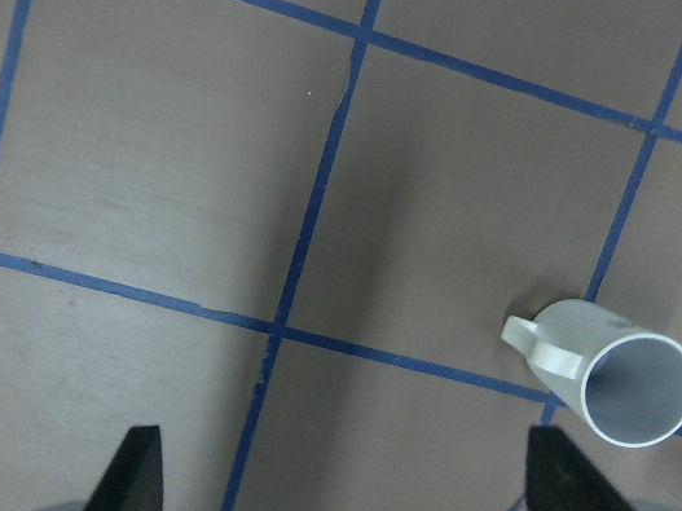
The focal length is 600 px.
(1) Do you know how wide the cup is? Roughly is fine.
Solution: 3 inches
